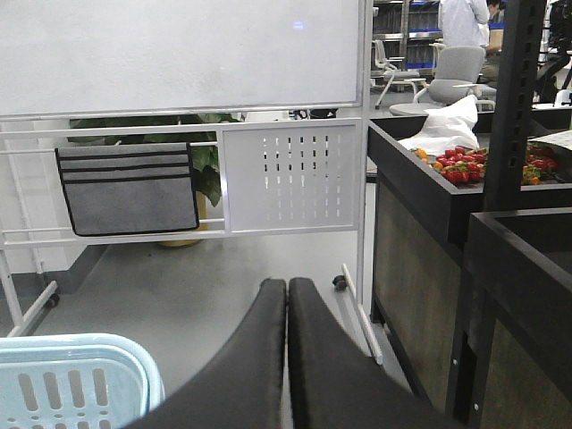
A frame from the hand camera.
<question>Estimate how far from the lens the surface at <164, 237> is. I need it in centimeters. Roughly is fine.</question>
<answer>It's 145 centimeters away.</answer>
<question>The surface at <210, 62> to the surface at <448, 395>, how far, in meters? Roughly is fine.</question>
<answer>~1.05 meters</answer>
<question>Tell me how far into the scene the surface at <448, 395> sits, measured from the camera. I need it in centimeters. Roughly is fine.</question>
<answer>That's 97 centimeters.</answer>
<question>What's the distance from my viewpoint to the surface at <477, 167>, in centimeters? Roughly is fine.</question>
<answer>I'd say 106 centimeters.</answer>
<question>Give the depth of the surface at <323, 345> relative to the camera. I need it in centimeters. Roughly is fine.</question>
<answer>Depth: 8 centimeters.</answer>
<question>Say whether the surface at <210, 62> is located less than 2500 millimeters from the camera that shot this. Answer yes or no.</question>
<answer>yes</answer>
